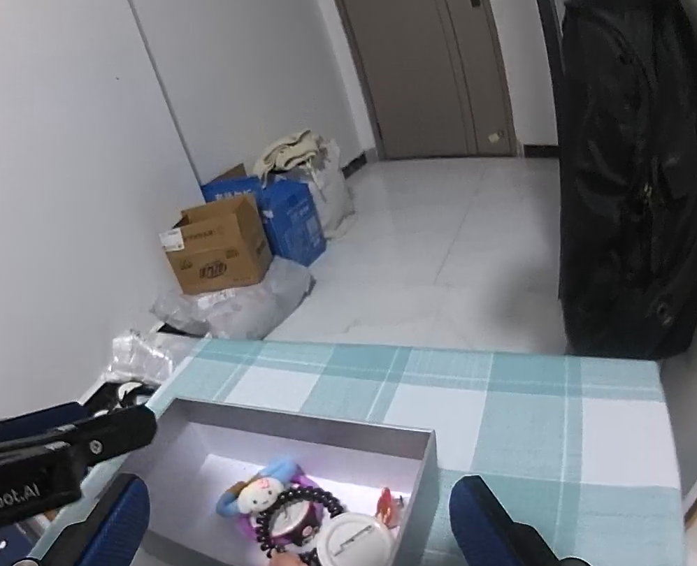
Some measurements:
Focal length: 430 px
Find the checked bench. Give the pixel, then the depth in centimeters. -> (535, 409), 27.6 cm
Please identify which of pixel (48, 240) and pixel (443, 269) is nearest the camera. Tell me briefly. -> That would be pixel (48, 240).
distance from camera to pixel (340, 540)? Tell me briefly. -> The depth is 20.1 cm.
